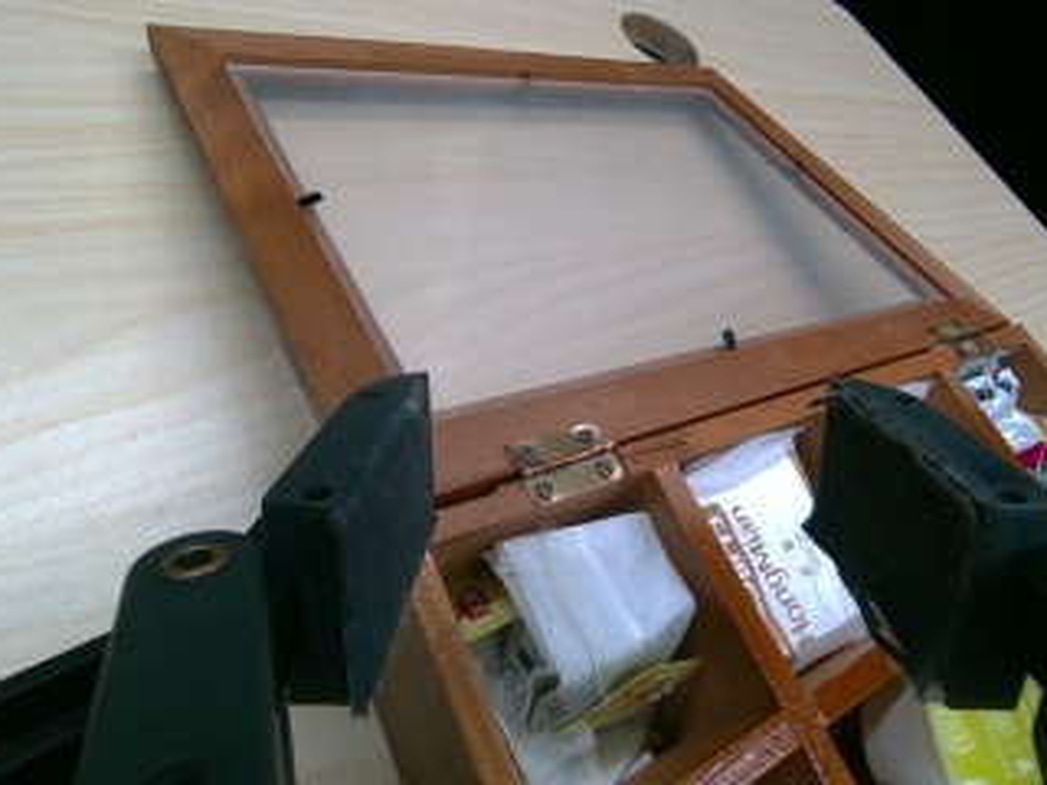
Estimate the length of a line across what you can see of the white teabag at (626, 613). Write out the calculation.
True span ≈ 3.9 cm
Opposite edges: (509, 638), (691, 600)
Apparent span = sqrt((691 - 509)^2 + (638 - 600)^2) = 186 px
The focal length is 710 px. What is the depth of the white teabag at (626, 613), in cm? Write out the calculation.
Distance from the camera = focal length * true span / apparent span = 710 * 3.9 / 186 = 14.9 cm
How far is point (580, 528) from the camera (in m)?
0.15
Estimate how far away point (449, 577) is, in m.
0.14
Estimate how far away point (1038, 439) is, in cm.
23.9
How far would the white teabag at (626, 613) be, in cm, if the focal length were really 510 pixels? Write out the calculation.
Distance from the camera = focal length * true span / apparent span = 510 * 3.9 / 186 = 10.7 cm
